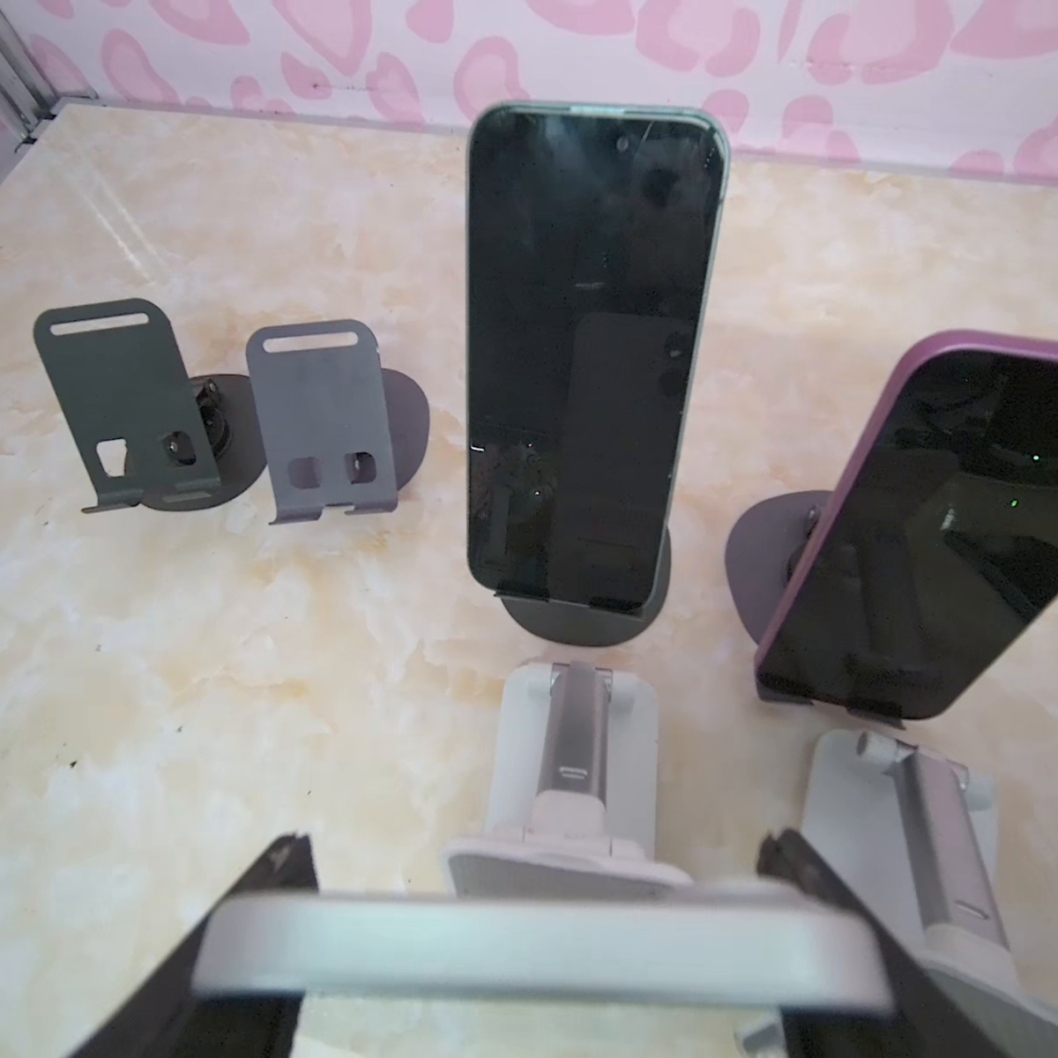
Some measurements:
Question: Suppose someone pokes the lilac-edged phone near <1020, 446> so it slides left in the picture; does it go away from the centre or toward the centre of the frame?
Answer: toward the centre

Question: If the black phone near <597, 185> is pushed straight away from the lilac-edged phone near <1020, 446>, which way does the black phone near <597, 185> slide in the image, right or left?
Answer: left

